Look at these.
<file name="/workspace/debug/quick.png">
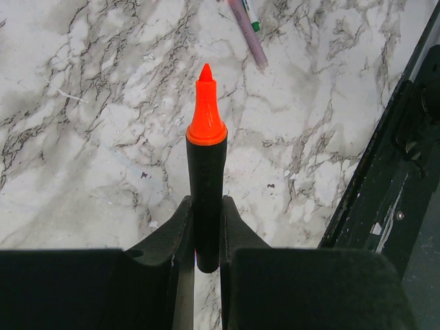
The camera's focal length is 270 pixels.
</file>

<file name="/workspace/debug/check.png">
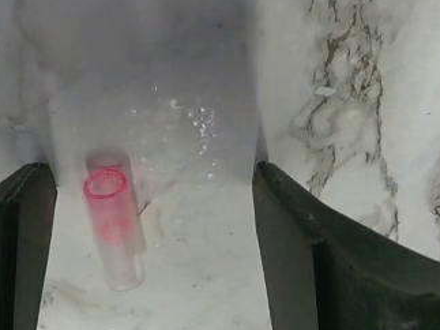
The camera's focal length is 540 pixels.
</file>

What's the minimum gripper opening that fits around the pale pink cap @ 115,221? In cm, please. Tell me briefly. Around 1.4 centimetres across.
